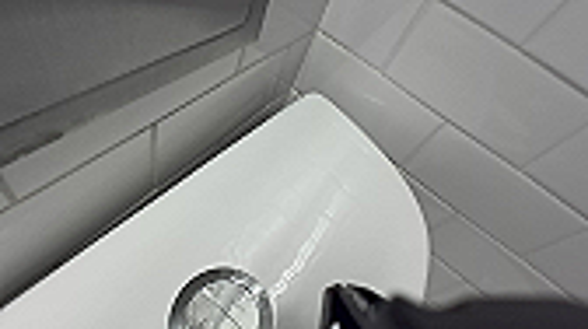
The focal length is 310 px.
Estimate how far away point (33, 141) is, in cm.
13.4
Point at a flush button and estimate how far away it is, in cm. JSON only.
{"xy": [222, 306], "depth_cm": 19.8}
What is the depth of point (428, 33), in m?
0.286
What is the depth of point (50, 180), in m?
0.158
